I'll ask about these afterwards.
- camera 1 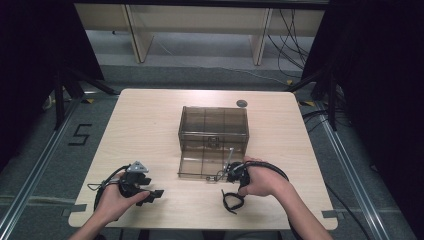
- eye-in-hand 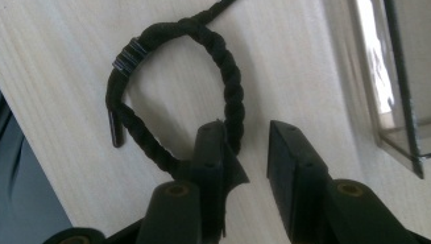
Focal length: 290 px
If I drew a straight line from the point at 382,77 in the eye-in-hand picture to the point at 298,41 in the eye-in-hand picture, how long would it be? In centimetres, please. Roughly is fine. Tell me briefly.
Best guess: 4cm.
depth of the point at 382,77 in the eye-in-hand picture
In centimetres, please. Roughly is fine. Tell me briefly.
12cm, roughly.
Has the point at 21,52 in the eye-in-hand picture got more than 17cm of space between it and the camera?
nope
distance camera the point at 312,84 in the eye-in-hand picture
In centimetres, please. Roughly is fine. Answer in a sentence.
The camera is 12cm from the point at 312,84 in the eye-in-hand picture.
